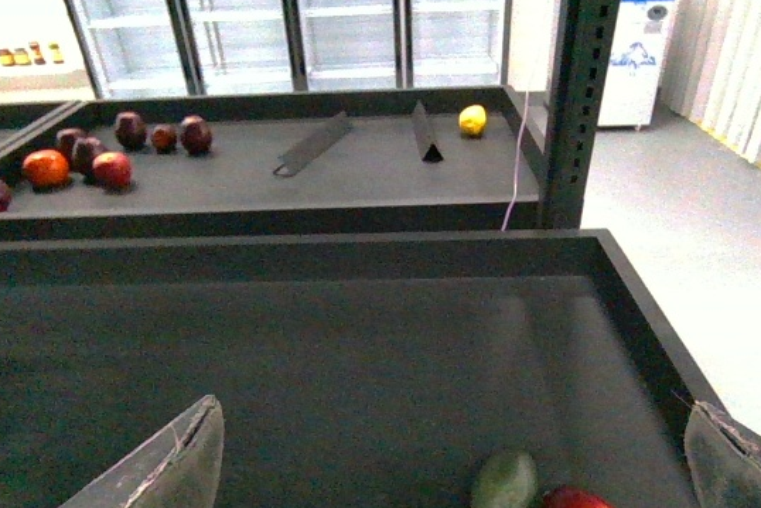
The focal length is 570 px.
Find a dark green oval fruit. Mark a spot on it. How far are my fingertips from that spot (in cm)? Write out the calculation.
Where the fingertips would meet: at (451, 420), depth ≈ 10.0 cm
Dark green oval fruit: at (502, 493), depth ≈ 50.3 cm
Ahead = object depth − fingertip depth = 50.3 − 10.0 = 40.3 cm
Right of the fingertips ≈ 7.7 cm
Down from the fingertips ≈ 15.6 cm
Distance = √(ahead² + right² + down²) = √(40.3² + 7.7² + 15.6²) = 43.9 cm
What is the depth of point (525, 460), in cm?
53.3
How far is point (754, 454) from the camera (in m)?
0.082
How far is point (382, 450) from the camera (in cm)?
60.2
